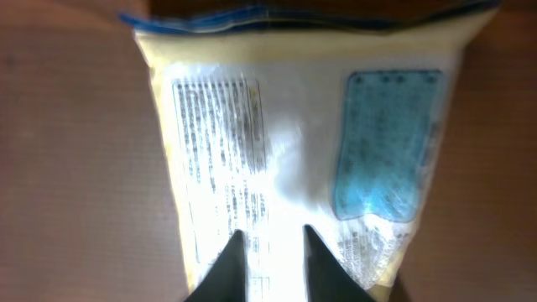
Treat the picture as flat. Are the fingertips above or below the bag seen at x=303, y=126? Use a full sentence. In the picture, the fingertips are below the bag seen at x=303, y=126.
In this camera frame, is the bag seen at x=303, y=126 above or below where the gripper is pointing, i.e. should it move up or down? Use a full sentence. Shift up, then it points at the bag seen at x=303, y=126.
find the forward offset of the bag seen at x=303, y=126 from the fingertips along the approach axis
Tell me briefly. I'd say 0.061 m.
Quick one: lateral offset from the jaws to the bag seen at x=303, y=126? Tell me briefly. Looks like 0.019 m right.
